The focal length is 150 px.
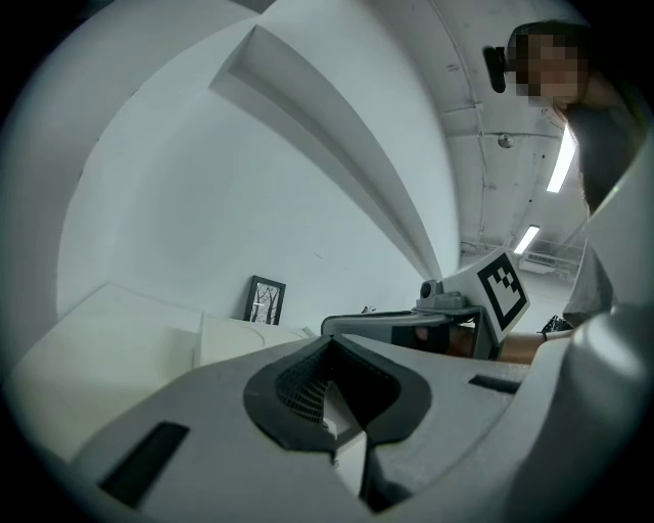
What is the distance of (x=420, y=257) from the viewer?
1.443 meters

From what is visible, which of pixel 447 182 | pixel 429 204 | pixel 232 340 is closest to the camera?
pixel 232 340

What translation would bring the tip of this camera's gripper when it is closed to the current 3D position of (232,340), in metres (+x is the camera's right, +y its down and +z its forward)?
(-0.158, 0.074, 0.094)

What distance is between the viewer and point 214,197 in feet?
1.089

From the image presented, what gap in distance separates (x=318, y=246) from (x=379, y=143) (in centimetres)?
45.6

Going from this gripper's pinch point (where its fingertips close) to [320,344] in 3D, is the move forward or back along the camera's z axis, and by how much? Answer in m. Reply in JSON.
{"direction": "back", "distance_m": 0.018}

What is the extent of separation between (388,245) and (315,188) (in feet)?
2.040

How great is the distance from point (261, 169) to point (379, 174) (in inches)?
20.11

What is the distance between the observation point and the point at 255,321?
411mm

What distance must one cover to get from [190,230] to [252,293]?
240mm

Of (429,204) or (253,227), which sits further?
(429,204)

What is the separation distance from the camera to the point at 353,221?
688 mm

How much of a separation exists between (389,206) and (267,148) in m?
0.725

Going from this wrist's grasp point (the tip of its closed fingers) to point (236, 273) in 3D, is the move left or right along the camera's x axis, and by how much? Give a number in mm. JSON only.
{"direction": "left", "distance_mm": 269}

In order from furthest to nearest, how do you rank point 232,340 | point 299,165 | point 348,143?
point 348,143 > point 299,165 > point 232,340

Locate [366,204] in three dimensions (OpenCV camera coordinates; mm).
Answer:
(192, -278, 734)

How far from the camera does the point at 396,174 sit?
586 mm

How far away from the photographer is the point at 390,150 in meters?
0.527

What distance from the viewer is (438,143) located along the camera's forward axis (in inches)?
41.96

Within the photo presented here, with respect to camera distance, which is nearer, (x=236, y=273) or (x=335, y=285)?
(x=236, y=273)

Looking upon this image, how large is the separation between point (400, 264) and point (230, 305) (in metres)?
1.101

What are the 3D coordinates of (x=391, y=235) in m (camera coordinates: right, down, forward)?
(0.415, -0.161, 0.953)

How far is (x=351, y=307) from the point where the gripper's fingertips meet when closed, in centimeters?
70.4

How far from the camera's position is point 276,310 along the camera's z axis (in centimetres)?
46.7

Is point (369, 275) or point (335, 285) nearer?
point (335, 285)

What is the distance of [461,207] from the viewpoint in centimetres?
233.9

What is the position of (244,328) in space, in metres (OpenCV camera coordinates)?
(-0.157, 0.129, 0.257)
